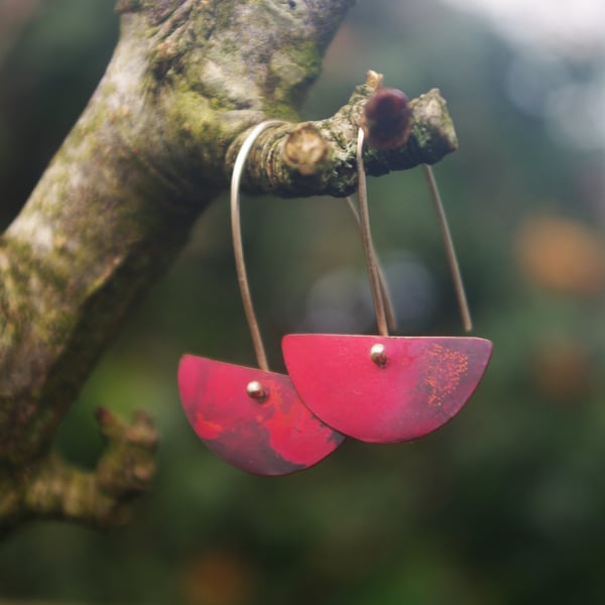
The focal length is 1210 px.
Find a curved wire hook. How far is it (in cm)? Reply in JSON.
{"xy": [239, 239], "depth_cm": 16.2}
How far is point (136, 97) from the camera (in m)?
0.165
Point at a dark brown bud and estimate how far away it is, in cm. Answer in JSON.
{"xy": [386, 119], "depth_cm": 13.6}
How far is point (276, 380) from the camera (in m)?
0.163
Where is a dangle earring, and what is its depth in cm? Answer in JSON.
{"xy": [251, 395], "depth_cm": 16.3}
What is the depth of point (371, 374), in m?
0.154
